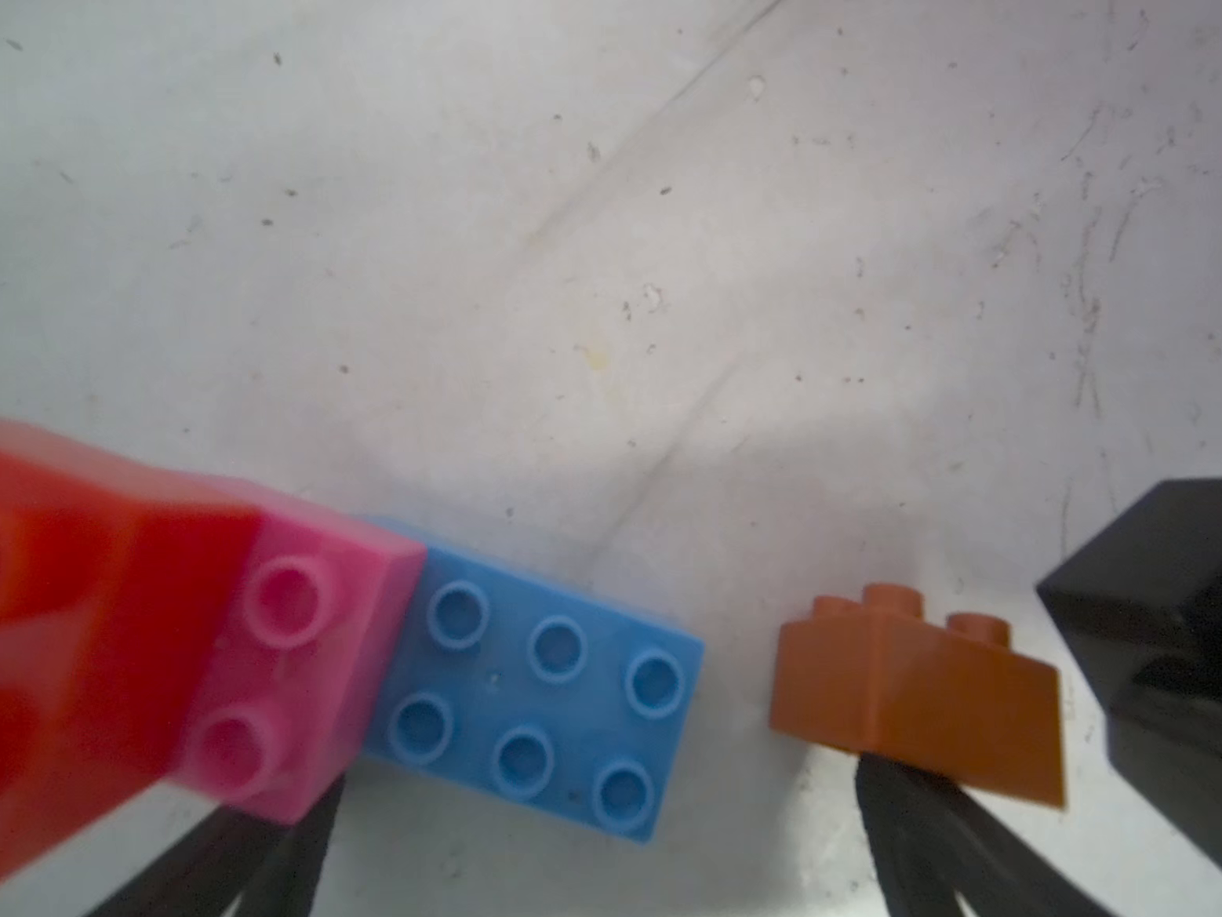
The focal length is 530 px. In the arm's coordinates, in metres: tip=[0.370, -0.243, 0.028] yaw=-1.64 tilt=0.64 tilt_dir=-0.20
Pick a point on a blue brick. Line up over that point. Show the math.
Blue brick: pixel (536, 688)
Spot straight below the gripper: (605, 763)
Offset right in the picture ~ -0.012 m
Offset up in the picture ~ 0.016 m
Picture right, in the arm's axes = (cos(yaw), sin(yaw)) = (cos(-1.64), sin(-1.64)) = (-0.069, -0.998)
Picture up, in the arm's axes = (-sin(yaw), cos(yaw)) = (0.998, -0.069)
Move = offset right * picture right + offset up * picture up = -0.012 * (-0.069, -0.998) + 0.016 * (0.998, -0.069) = (0.017, 0.011) m
Target = tip + move = (0.370, -0.243) + (0.017, 0.011) = (0.387, -0.232) m
Distance to move = sqrt(0.017**2 + 0.011**2) = 0.02025 m
Lined up before the move (within 0.02 m)? 0.02025 >= 0.02, so no
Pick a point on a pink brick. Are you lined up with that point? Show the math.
Pink brick: pixel (275, 727)
Spot straight below the gripper: (605, 763)
Offset right in the picture ~ -0.039 m
Offset up in the picture ~ 0.018 m
Picture right, in the arm's axes = (cos(yaw), sin(yaw)) = (cos(-1.64), sin(-1.64)) = (-0.069, -0.998)
Picture up, in the arm's axes = (-sin(yaw), cos(yaw)) = (0.998, -0.069)
Move = offset right * picture right + offset up * picture up = -0.039 * (-0.069, -0.998) + 0.018 * (0.998, -0.069) = (0.021, 0.038) m
Target = tip + move = (0.370, -0.243) + (0.021, 0.038) = (0.391, -0.205) m
Distance to move = sqrt(0.021**2 + 0.038**2) = 0.043 m
Lined up (within 0.02 m)? 0.043 >= 0.02, so no
